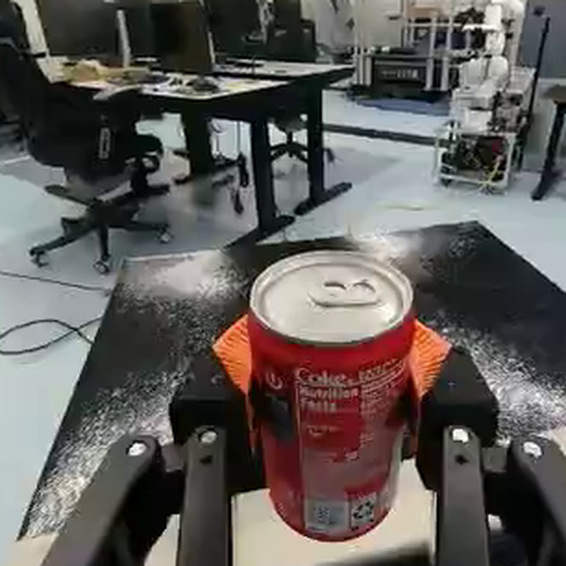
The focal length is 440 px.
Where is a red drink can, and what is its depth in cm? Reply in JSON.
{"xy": [328, 313], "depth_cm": 14.6}
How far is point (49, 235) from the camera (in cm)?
243.2
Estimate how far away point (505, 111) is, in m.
2.969
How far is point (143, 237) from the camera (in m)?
2.433
